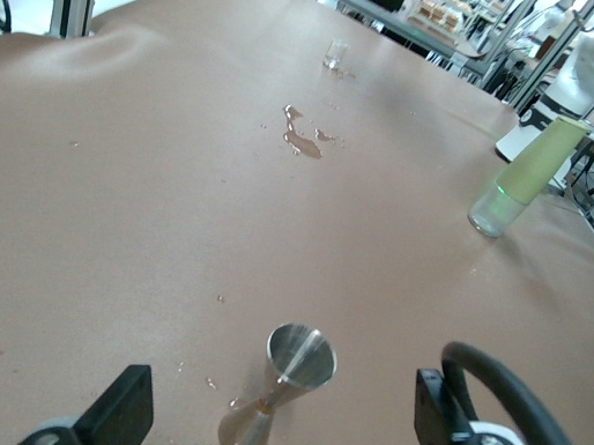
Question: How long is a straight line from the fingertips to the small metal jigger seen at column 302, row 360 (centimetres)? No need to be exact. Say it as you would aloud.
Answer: thirteen centimetres

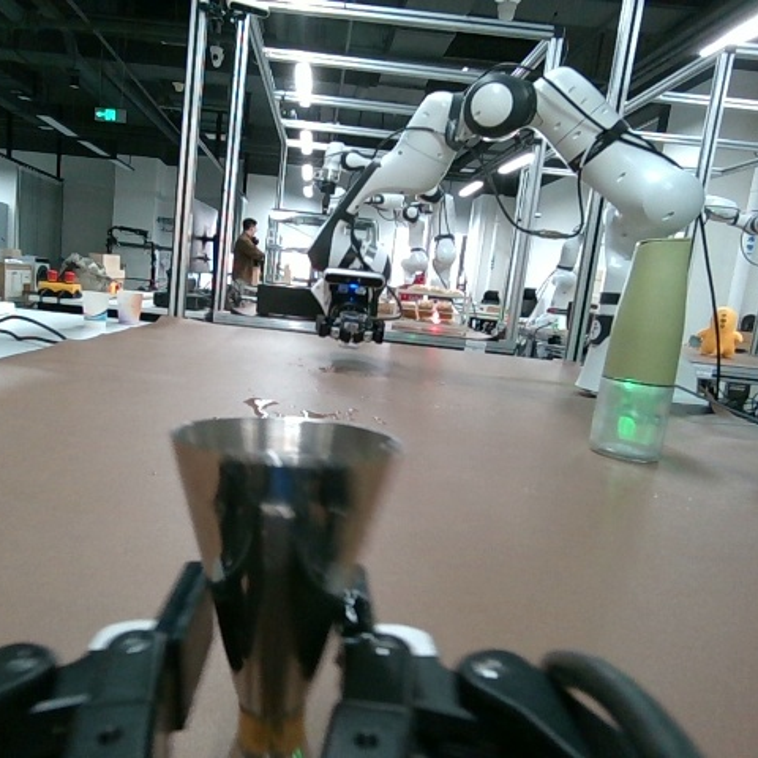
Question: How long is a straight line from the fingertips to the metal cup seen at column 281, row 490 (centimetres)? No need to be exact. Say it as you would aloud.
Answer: seven centimetres

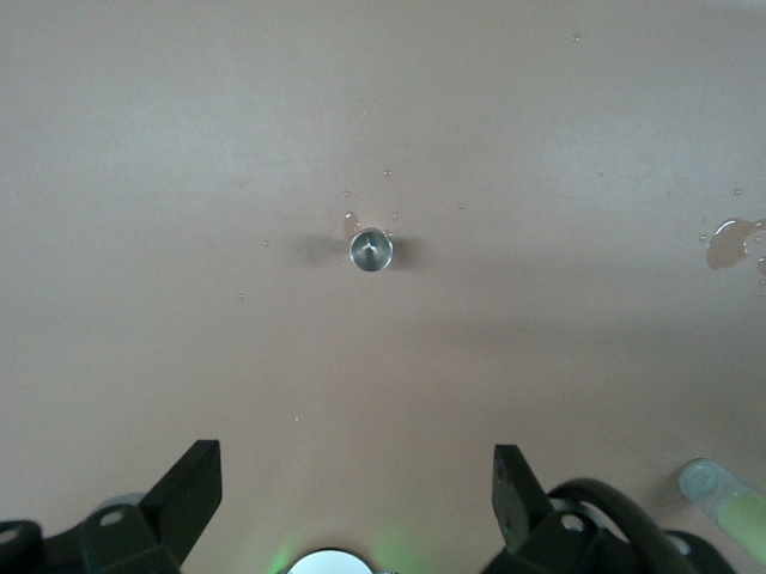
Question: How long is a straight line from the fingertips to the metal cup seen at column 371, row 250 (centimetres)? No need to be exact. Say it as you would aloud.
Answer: thirty-nine centimetres

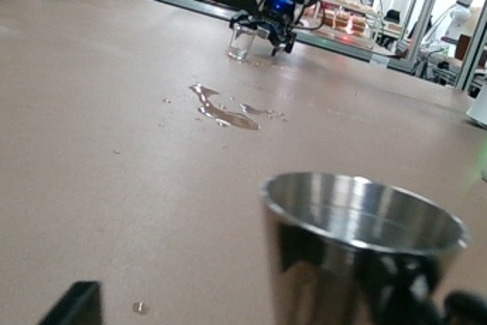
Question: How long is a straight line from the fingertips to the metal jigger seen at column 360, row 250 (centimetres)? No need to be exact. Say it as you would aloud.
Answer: five centimetres

